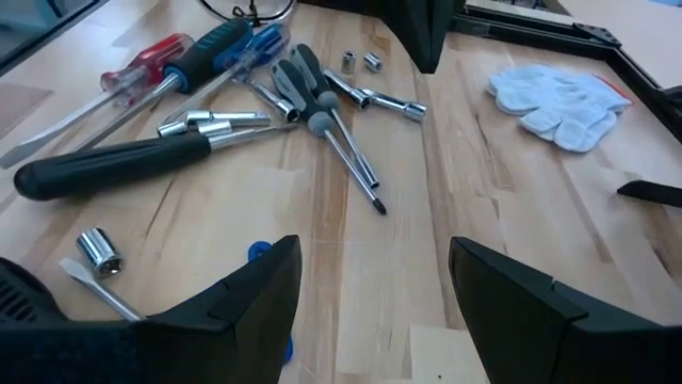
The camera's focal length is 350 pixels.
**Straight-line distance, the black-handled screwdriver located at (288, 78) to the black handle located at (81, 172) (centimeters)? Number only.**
18.5

